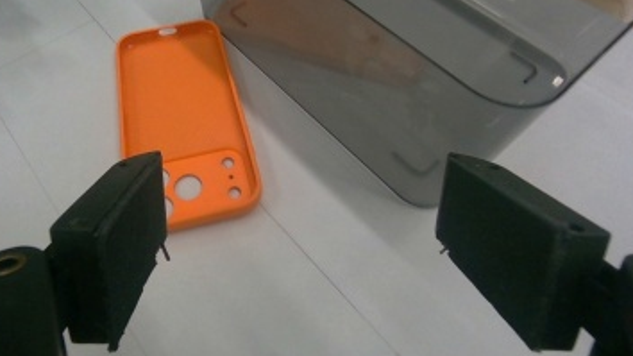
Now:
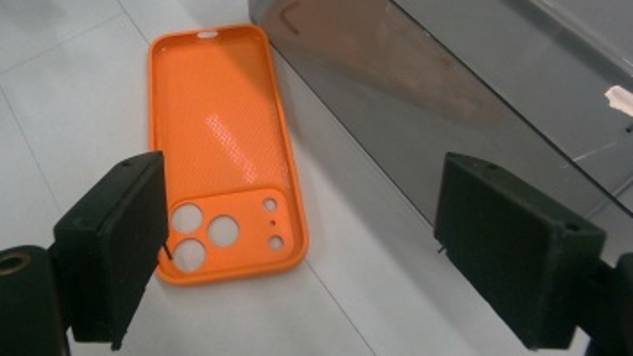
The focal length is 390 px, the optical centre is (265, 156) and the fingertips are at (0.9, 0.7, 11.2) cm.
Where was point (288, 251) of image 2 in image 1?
[245, 198]
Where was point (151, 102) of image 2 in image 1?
[120, 88]
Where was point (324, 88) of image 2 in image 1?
[269, 65]
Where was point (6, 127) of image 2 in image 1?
out of view
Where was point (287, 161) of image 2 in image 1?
[241, 127]
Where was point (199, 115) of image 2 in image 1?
[163, 97]
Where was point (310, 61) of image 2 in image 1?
[258, 47]
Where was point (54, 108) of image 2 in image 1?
[33, 101]
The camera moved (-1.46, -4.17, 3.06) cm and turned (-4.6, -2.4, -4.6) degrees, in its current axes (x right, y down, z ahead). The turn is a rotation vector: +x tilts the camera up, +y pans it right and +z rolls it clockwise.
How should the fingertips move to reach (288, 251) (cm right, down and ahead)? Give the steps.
In image 1: (245, 198)
Lens distortion: small
Without the rotation = (245, 198) rotated by (4.6, 2.4, 4.6) degrees = (259, 165)
Disparity in y = 165 − 251 = -86 px
Pixels from centre = 165 − 156 = 9 px
Depth = (focal length × move down − pixels from centre × move ahead) ÷ disparity = (390 × (-4.17) − 9 × 3.06) ÷ (-86) = (-1626.3 − 27.54) ÷ (-86) = -1653.84 ÷ (-86) = 19.2 cm
Right of the camera = (x − centre x) × depth ÷ focal length = (288 − 265) × 19.2 ÷ 390 = 1.1 cm
Down from the camera = (y − centre y) × depth ÷ focal length = (251 − 156) × 19.2 ÷ 390 = 4.7 cm
Offset = (right, down, depth) − fingertips = (1.1, 4.7, 19.2) − (0.9, 0.7, 11.2) = (0.2, 4.0, 8.0) cm
If I closed now, would that point be between the fingertips? no
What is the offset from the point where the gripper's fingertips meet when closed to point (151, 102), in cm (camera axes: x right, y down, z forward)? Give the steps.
In image 1: (120, 88)
Lens distortion: small
Without the rotation = (120, 88) rotated by (4.6, 2.4, 4.6) degrees = (143, 46)
Disparity in y = 46 − 102 = -56 px
Pixels from centre = 46 − 156 = -110 px
Depth = (focal length × move down − pixels from centre × move ahead) ÷ disparity = (390 × (-4.17) − (-110) × 3.06) ÷ (-56) = (-1626.3 − (-336.6)) ÷ (-56) = -1289.7 ÷ (-56) = 23.0 cm
Right of the camera = (x − centre x) × depth ÷ focal length = (151 − 265) × 23.0 ÷ 390 = -6.7 cm
Down from the camera = (y − centre y) × depth ÷ focal length = (102 − 156) × 23.0 ÷ 390 = -3.2 cm
Offset = (right, down, depth) − fingertips = (-6.7, -3.2, 23.0) − (0.9, 0.7, 11.2) = (-7.6, -3.9, 11.8) cm
If I closed now, would that point be between the fingertips? no
